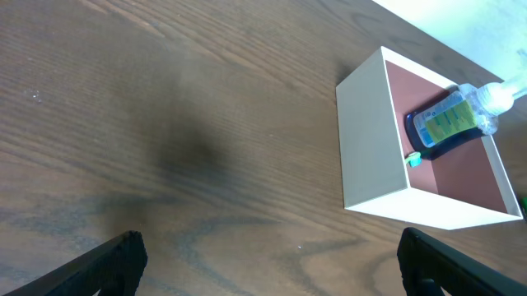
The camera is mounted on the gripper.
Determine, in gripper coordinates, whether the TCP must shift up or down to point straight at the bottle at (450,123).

down

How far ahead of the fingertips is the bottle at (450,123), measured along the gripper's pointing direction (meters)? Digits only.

0.276

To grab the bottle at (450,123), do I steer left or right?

right

